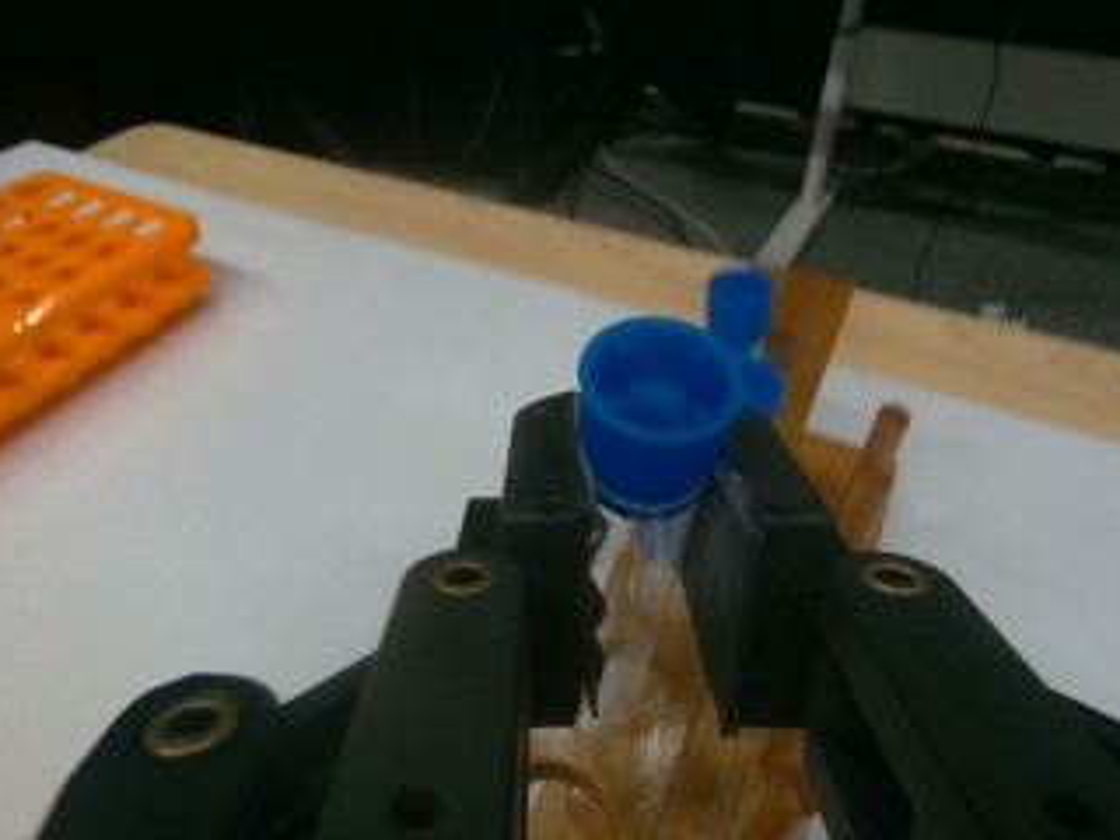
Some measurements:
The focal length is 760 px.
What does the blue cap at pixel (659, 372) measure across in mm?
The blue cap at pixel (659, 372): about 16 mm.
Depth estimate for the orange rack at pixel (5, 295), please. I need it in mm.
About 327 mm from the camera.
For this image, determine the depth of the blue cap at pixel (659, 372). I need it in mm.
Looks like 83 mm.
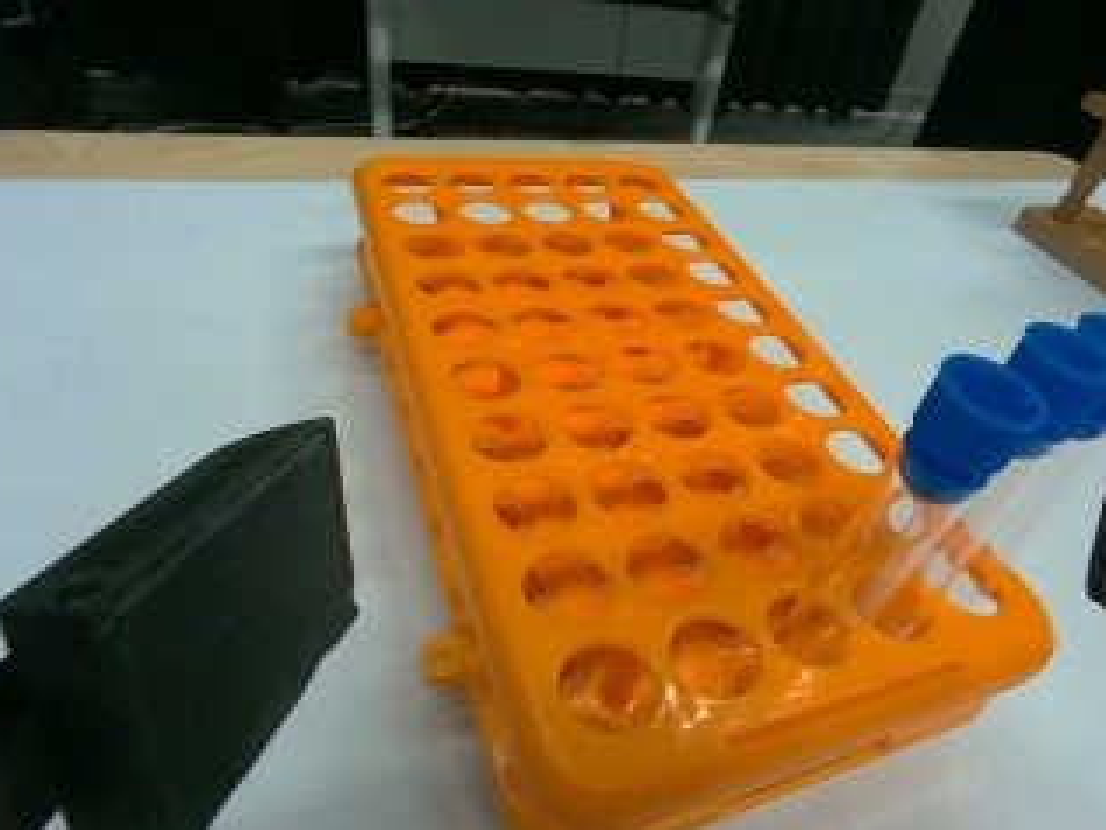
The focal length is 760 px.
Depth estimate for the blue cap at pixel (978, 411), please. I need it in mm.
About 106 mm from the camera.
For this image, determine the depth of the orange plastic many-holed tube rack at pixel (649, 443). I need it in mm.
Looks like 189 mm.
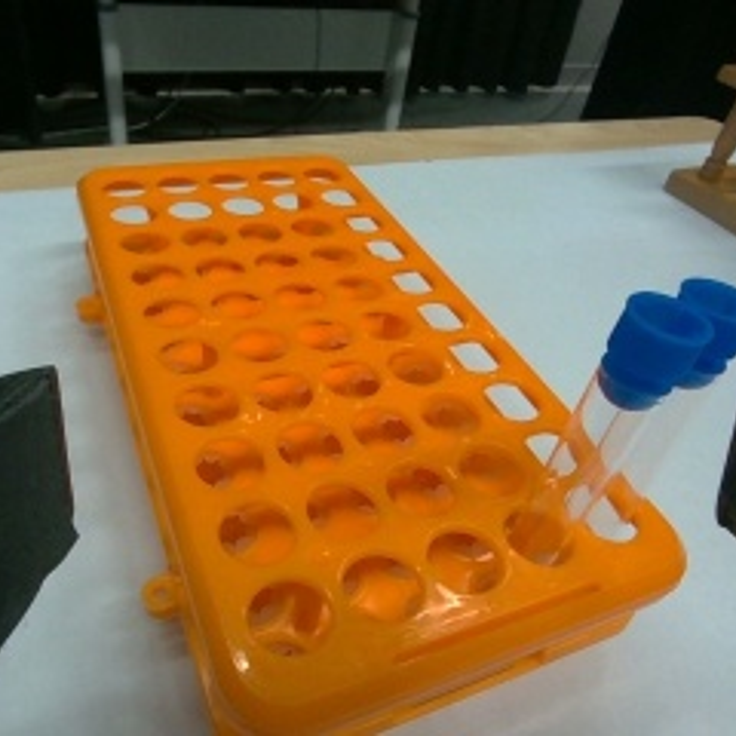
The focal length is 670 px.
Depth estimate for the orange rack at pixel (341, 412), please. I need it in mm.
About 193 mm from the camera.
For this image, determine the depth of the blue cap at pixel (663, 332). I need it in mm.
Looks like 119 mm.
